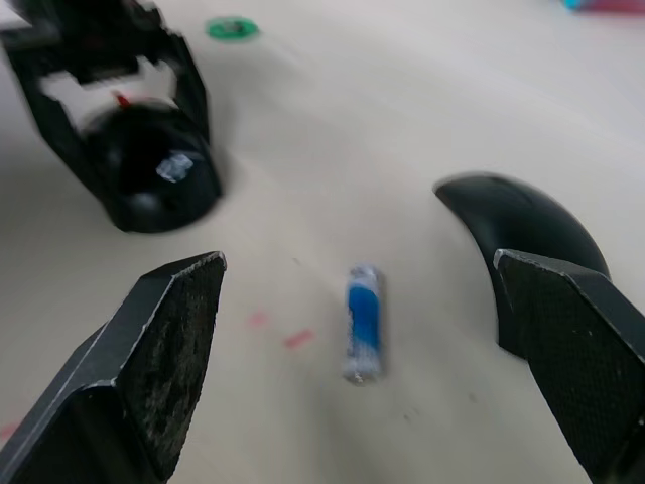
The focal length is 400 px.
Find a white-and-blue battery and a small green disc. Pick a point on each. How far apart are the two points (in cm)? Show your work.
White-and-blue battery: pixel (361, 368), depth ≈ 13.9 cm
Small green disc: pixel (227, 29), depth ≈ 37.5 cm
Offset across the image ≈ 26.5 cm
Depth offset = 37.5 - 13.9 = 23.6 cm
Straight-line distance = sqrt(offset across the image^2 + depth offset^2) = sqrt(26.5^2 + 23.6^2) = 35.5 cm
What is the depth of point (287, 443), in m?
0.120
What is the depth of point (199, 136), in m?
0.207
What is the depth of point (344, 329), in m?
0.150
